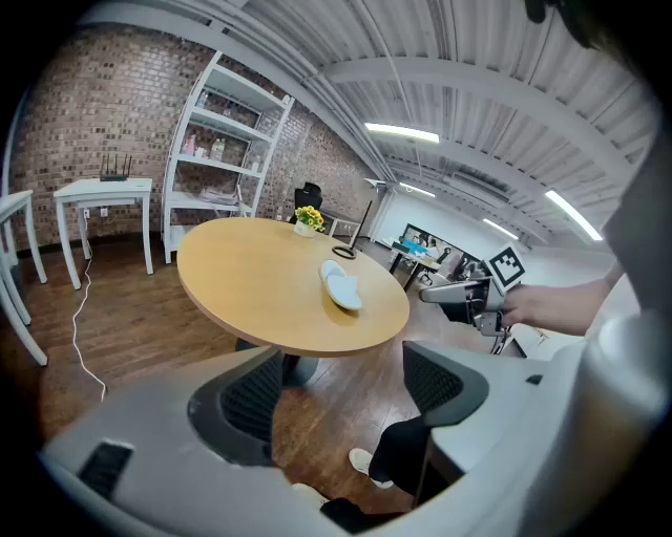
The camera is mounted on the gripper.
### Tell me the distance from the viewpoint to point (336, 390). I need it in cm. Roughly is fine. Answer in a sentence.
Point (336, 390) has a depth from the camera of 92 centimetres.

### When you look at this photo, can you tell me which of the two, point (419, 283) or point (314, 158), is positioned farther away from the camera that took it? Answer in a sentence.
Between point (419, 283) and point (314, 158), the more distant from the lens is point (419, 283).

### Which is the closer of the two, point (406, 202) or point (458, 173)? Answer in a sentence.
Comparing how far point (406, 202) and point (458, 173) are from the camera, the nearer is point (458, 173).

